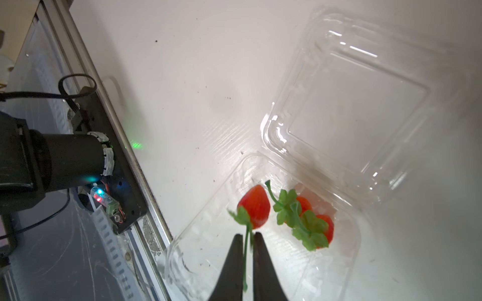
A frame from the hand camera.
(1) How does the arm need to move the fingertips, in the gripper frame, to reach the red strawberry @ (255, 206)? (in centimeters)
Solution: 0.8 to the right; 0.8 up; 2.0 forward
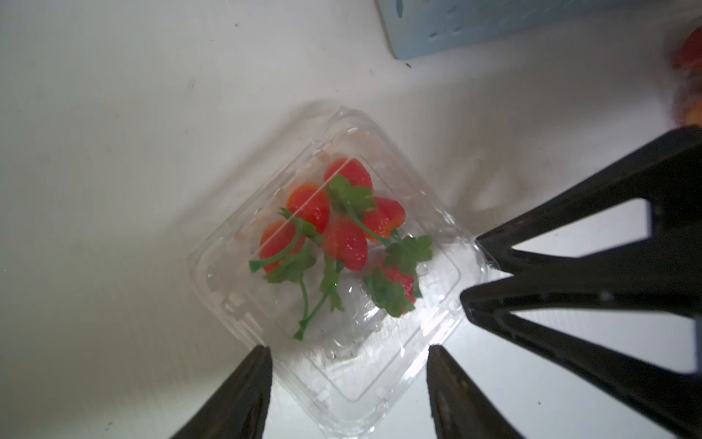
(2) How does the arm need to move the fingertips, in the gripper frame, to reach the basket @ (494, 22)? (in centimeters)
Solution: 8.3 to the right; 11.8 up; 11.1 forward
